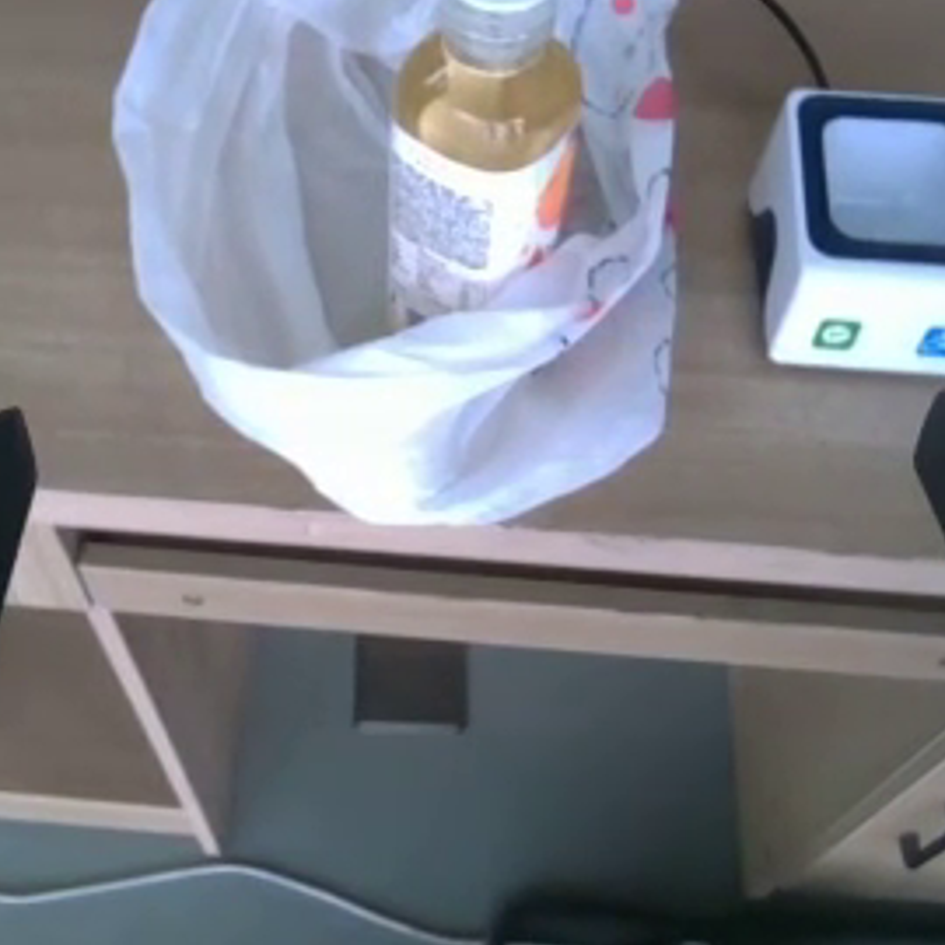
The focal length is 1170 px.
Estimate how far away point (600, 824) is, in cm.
110.7
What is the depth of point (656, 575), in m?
0.538
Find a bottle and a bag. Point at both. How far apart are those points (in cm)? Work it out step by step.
Bottle: pixel (491, 78), depth ≈ 39.4 cm
Bag: pixel (453, 418), depth ≈ 43.3 cm
Difference across the image ≈ 11.3 cm
Depth difference = 43.3 - 39.4 = 3.9 cm
Total distance = √(difference across the image² + depth difference²) = √(11.3² + 3.9²) = 12.0 cm
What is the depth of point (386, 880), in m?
1.076
